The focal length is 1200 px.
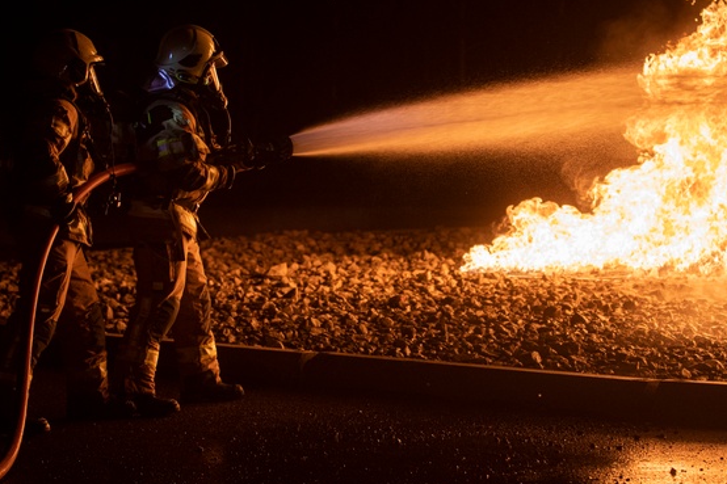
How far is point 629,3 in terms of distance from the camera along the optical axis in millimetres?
16432

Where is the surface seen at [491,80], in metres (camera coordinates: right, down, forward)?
(1.82, -2.30, 17.06)

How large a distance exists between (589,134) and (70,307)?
28.9 ft

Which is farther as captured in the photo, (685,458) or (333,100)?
(333,100)

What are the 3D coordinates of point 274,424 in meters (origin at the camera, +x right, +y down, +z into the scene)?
(-0.51, 1.04, 6.94)

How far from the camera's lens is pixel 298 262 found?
12.1 m

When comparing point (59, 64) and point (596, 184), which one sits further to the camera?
point (596, 184)

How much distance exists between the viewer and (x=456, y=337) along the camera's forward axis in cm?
833

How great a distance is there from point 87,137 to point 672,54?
6316mm

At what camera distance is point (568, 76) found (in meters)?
16.7

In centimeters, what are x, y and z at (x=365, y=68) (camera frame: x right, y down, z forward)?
(3, -250, 1737)

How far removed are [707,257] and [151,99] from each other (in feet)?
17.9

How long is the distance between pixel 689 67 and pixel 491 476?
21.0ft

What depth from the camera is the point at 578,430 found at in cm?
664

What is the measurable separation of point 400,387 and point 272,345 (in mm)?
1342

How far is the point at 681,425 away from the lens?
6.72m

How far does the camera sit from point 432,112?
54.8 ft

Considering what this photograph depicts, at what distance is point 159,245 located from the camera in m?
7.20

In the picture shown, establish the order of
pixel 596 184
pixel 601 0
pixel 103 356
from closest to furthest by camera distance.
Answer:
pixel 103 356 < pixel 596 184 < pixel 601 0

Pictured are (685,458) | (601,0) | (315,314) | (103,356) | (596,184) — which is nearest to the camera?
(685,458)

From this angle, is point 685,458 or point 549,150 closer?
point 685,458

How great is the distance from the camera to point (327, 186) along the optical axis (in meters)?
16.9

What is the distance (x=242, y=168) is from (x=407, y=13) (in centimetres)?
1020
